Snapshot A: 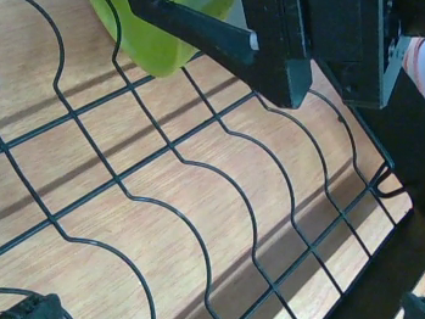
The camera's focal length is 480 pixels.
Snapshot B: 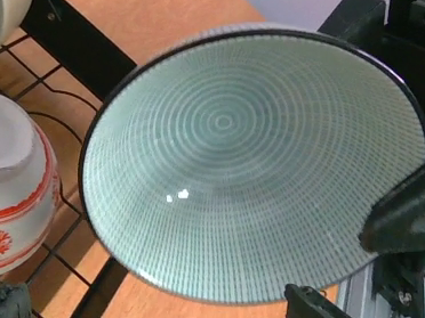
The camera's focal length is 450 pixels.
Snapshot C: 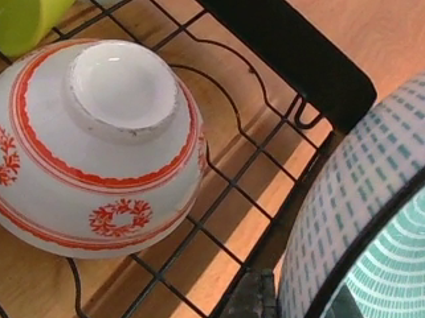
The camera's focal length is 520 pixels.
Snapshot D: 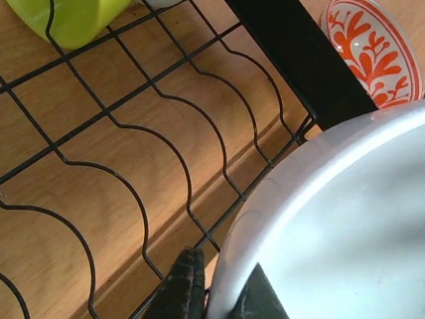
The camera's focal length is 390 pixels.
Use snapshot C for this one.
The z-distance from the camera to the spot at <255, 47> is 36.2 cm.
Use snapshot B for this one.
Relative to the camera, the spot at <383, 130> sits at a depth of 15.1 cm.
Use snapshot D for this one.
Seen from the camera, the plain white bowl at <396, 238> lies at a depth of 12.4 cm.
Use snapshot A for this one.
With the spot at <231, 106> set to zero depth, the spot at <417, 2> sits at -13.3 cm.
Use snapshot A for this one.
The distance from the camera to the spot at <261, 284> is 27.0 cm.
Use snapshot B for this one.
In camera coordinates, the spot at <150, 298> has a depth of 32.2 cm.
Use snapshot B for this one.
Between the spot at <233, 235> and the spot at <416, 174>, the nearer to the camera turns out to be the spot at <416, 174>.
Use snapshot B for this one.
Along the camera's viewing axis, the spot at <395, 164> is 15.6 cm out.
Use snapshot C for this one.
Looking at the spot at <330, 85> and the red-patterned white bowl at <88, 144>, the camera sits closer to the red-patterned white bowl at <88, 144>.
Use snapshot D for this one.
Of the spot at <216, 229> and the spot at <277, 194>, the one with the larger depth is the spot at <216, 229>.
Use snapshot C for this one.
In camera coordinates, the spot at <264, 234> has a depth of 29.5 cm.
